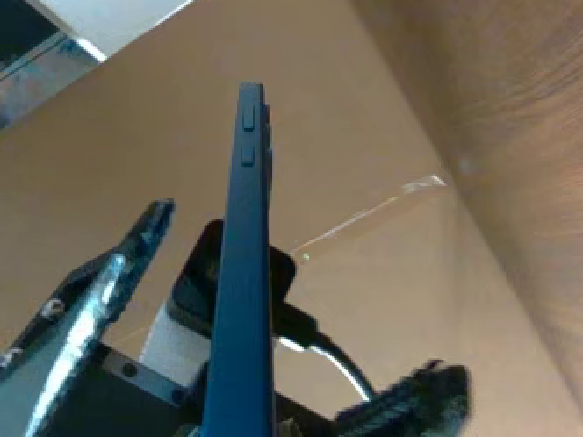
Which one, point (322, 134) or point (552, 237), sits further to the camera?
point (322, 134)

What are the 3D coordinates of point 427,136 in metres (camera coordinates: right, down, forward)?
(0.182, -0.111, 0.813)

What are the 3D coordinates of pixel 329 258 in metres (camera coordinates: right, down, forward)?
(0.051, 0.059, 0.828)

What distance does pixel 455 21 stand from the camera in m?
0.53

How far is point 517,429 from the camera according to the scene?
0.79 metres

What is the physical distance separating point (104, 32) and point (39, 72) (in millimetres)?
167

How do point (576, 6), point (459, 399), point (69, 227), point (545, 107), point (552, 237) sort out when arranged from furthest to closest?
point (69, 227) → point (552, 237) → point (545, 107) → point (576, 6) → point (459, 399)

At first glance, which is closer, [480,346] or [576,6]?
[576,6]

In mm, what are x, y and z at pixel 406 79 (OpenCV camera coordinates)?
(147, -181, 782)

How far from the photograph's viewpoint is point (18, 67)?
89.5cm

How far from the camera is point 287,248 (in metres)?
0.84

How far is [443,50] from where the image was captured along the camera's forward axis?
596mm

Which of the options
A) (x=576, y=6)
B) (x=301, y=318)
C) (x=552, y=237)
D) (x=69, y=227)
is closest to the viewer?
(x=301, y=318)

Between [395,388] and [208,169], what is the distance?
0.73 metres

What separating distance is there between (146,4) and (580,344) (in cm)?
71.6

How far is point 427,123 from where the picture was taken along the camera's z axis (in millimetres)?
782

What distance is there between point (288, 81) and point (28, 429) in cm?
75.5

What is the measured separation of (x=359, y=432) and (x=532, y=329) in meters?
0.69

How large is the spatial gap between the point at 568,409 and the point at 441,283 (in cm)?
22.6

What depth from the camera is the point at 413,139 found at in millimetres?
819

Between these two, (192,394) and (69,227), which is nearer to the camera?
(192,394)

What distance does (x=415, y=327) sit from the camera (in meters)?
0.81

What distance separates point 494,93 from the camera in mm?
533
